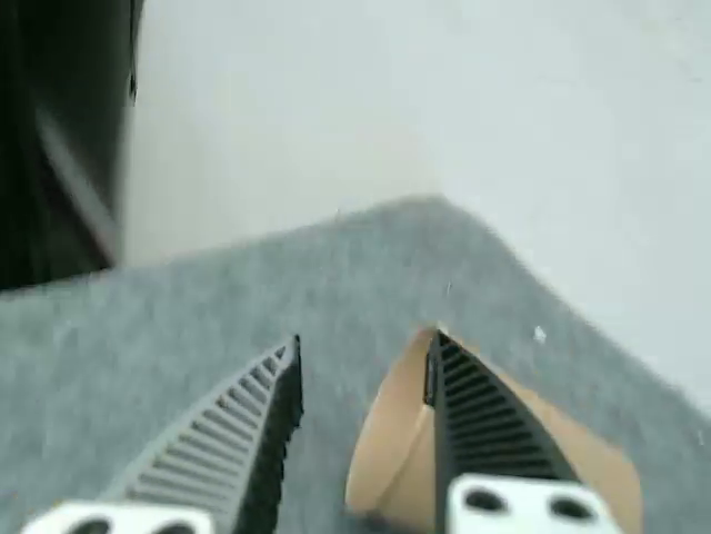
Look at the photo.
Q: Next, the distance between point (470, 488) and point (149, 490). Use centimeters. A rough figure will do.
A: 5 cm.
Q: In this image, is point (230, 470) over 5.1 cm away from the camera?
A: Yes.
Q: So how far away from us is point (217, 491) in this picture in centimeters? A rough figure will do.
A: 8 cm.
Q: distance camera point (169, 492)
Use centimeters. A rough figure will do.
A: 8 cm.
